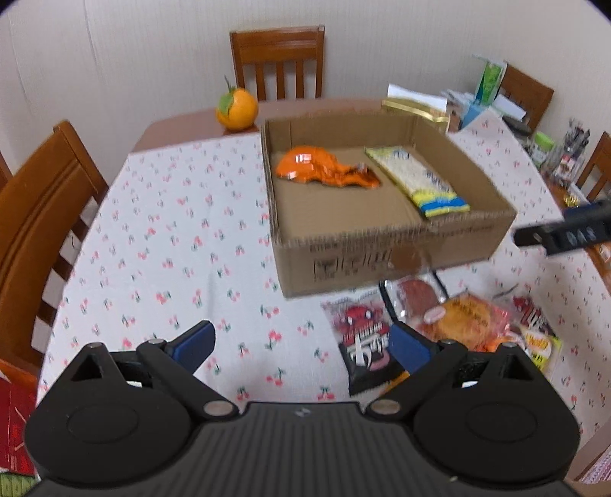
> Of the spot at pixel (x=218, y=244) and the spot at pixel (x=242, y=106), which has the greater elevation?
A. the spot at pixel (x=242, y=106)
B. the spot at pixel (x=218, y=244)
A
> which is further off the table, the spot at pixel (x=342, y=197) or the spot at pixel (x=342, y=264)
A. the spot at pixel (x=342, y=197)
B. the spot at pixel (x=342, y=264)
B
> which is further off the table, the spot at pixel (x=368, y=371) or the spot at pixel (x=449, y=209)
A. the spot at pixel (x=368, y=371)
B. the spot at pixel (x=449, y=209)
B
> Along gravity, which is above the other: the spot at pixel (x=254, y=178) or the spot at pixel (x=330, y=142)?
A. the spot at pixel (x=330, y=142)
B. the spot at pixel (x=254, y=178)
A
